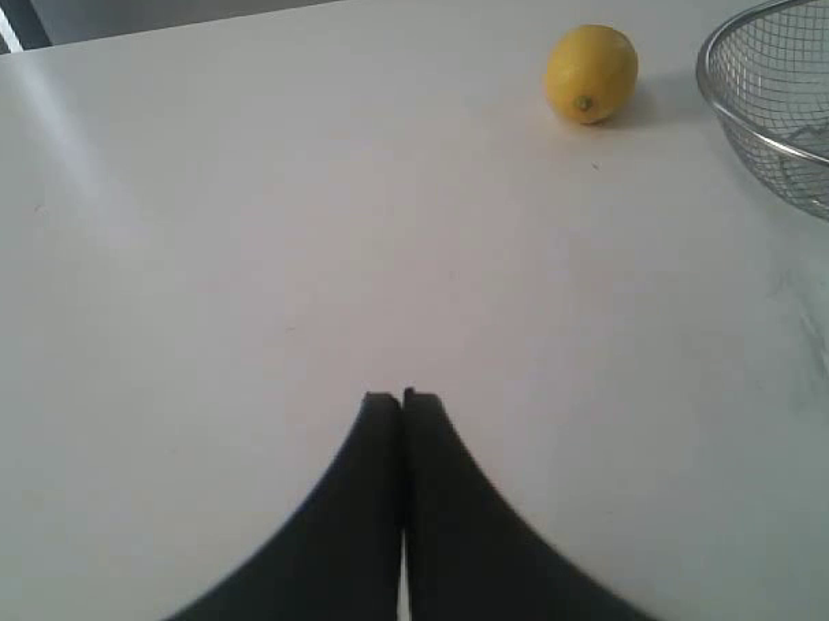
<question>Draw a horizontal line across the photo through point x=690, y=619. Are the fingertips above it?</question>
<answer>Yes</answer>
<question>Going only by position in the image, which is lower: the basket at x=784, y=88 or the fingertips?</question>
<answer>The fingertips</answer>
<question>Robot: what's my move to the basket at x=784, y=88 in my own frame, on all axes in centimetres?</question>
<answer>Right: 23.0 cm, then up: 2.7 cm, then forward: 31.1 cm</answer>
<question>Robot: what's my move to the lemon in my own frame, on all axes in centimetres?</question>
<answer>Right: 11.6 cm, then up: 3.5 cm, then forward: 31.4 cm</answer>
